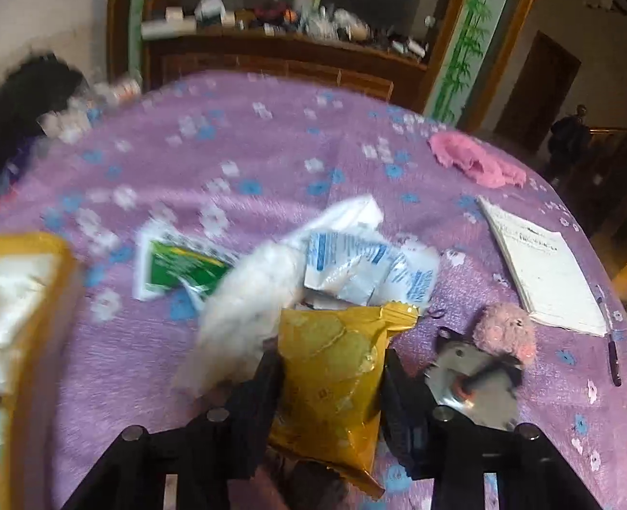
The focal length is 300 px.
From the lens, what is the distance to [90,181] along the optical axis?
0.246m

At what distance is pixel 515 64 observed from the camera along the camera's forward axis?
2767 millimetres

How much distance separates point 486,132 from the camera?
345.0cm

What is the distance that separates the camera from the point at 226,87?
49.2 cm

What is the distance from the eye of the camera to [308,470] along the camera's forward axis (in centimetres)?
11.9

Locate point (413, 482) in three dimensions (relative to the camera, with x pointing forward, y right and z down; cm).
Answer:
(12.2, 5.5, 12.6)

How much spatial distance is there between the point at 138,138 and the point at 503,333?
447 mm

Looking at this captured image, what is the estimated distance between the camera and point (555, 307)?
236mm

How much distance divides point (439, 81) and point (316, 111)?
3.026ft

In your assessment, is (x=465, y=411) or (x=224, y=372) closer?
(x=465, y=411)

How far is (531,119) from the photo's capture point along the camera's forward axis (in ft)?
10.296

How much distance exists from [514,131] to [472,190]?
4.410 meters

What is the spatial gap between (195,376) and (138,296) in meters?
0.082

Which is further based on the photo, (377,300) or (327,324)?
(377,300)

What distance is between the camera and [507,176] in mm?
445

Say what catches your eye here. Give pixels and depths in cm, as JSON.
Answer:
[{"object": "white notepad", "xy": [544, 269], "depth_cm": 27.8}, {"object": "green-and-white packet", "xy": [178, 264], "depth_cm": 17.4}, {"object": "white cloth", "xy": [250, 293], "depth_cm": 15.5}, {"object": "pink cloth", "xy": [472, 156], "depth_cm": 40.5}, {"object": "yellow snack bag", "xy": [332, 380], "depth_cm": 9.6}, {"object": "purple flowered tablecloth", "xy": [260, 149], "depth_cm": 33.4}]

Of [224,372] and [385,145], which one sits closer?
[224,372]

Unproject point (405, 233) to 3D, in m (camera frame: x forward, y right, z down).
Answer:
(0.267, 0.086, -0.021)
